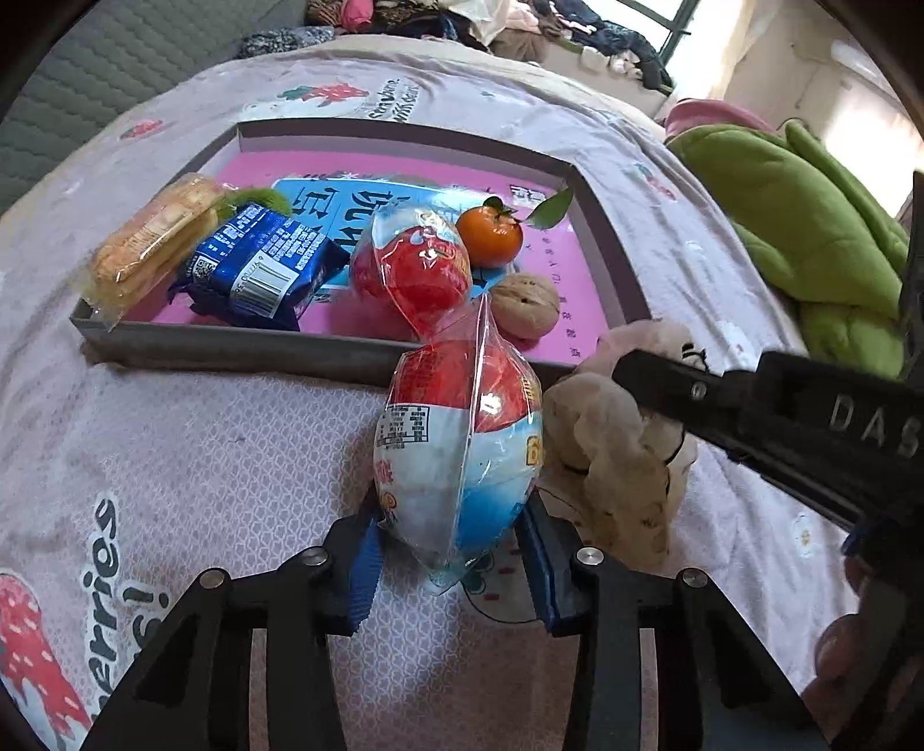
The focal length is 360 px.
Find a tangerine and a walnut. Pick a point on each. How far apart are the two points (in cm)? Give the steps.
Tangerine: pixel (491, 237), depth ~ 17.5 cm
Walnut: pixel (525, 306), depth ~ 15.5 cm
Difference across the image ~ 4.6 cm
Depth difference = 17.5 - 15.5 = 2.0 cm
Distance = sqrt(difference across the image**2 + depth difference**2) = sqrt(4.6**2 + 2.0**2) = 5.0 cm
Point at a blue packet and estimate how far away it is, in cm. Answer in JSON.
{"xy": [260, 266], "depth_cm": 12.2}
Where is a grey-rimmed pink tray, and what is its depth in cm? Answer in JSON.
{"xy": [242, 341], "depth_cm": 11.6}
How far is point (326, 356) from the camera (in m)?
0.13
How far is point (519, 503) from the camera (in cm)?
9.2
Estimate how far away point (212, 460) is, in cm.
11.2
